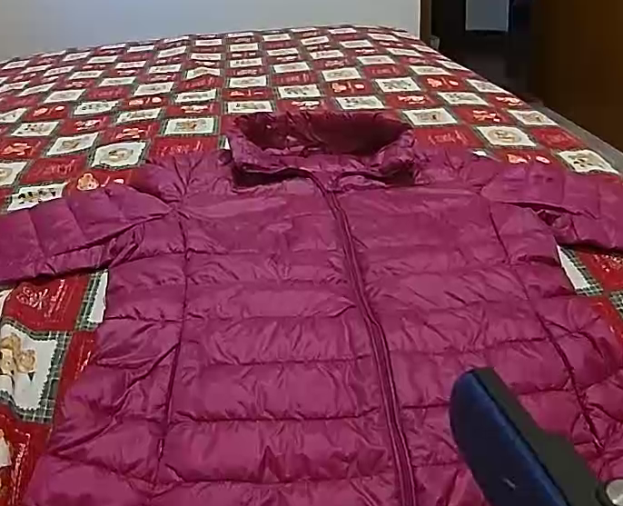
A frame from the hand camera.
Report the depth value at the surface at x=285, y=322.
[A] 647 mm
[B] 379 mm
B
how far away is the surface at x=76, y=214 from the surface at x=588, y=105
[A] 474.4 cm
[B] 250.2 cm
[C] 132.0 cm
B
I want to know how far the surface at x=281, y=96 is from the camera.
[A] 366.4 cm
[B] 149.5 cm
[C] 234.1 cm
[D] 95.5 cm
D
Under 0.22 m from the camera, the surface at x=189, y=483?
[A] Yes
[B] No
B
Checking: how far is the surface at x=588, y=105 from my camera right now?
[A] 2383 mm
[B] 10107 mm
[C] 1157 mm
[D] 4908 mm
A
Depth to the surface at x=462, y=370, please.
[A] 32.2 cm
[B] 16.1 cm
A
